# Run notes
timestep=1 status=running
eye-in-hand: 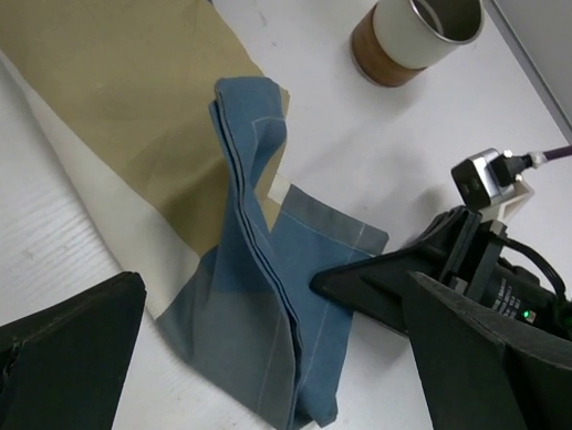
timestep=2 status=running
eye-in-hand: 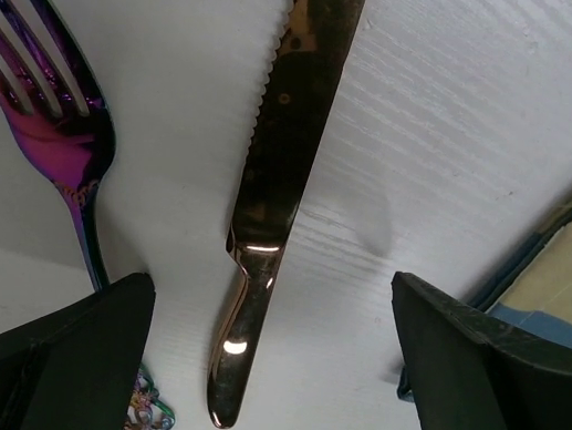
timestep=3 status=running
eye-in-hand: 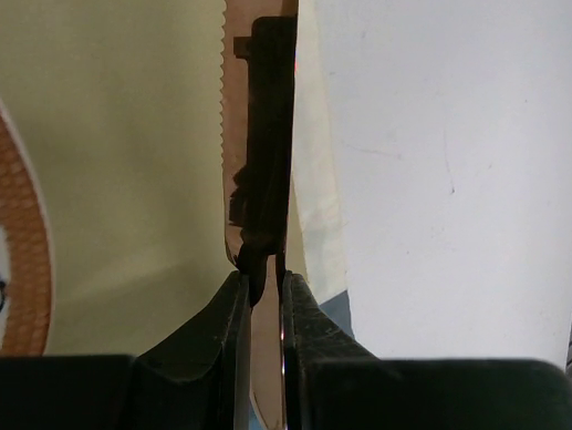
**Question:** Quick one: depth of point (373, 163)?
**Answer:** Looks like 0.214m.

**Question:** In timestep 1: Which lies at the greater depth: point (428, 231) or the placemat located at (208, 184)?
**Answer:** Point (428, 231) is deeper.

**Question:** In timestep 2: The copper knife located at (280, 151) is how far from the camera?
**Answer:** About 0.126m.

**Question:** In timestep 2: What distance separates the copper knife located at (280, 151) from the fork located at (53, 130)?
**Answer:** roughly 0.061m

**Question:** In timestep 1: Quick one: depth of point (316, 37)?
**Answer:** Roughly 0.374m.

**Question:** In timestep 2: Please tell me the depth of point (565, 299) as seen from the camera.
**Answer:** Close to 0.167m.

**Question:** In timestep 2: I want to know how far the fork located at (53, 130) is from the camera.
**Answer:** Close to 0.116m.

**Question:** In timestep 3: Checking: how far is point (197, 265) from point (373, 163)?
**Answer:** Around 0.099m, point to point.

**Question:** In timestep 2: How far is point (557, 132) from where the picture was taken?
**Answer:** About 0.132m from the camera.

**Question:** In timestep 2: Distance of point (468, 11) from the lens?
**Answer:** The depth is 0.111m.

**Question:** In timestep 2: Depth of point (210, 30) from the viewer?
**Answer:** Close to 0.108m.

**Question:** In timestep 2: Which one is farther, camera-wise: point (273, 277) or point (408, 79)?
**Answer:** Point (273, 277).

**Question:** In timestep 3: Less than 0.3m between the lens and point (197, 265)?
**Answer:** Yes.

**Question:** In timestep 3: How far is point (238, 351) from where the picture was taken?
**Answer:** The camera is 0.080m from point (238, 351).

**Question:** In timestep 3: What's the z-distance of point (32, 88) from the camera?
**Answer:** Looks like 0.129m.

